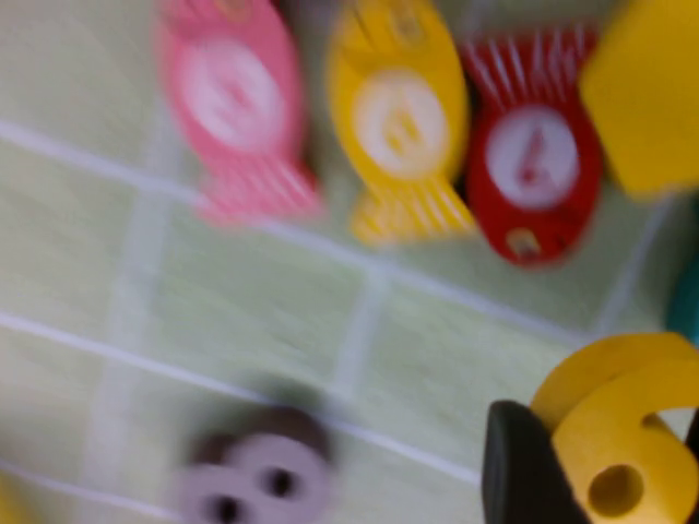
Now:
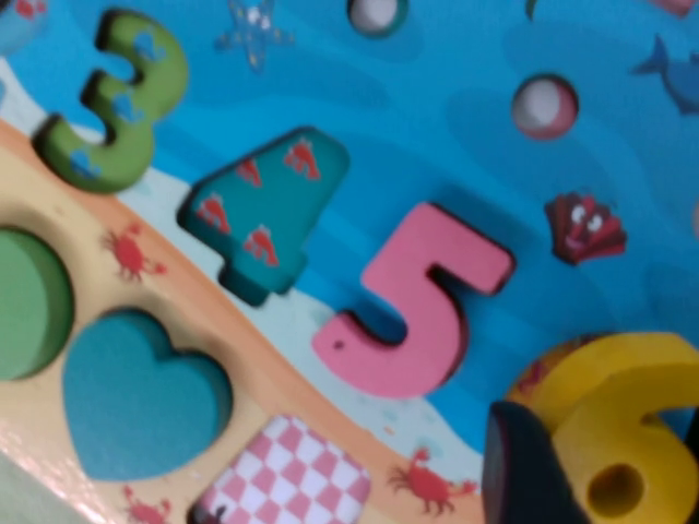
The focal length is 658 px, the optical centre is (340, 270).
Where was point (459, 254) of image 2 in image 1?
out of view
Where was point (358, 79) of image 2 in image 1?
out of view
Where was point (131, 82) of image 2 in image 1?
out of view
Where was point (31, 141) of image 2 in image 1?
out of view
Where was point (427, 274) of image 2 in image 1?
out of view
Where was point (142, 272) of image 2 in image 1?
out of view
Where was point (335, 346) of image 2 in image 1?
out of view
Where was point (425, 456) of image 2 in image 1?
out of view
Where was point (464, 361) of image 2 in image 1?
out of view
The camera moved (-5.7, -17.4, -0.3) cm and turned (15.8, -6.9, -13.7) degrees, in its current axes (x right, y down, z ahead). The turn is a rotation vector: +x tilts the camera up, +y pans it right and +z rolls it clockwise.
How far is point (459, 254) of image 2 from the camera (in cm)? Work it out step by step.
Match in image 1: out of view, so can't triangulate
Depth ≈ 12.5 cm
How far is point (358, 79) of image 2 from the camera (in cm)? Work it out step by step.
Match in image 1: out of view, so can't triangulate
Depth ≈ 13.4 cm
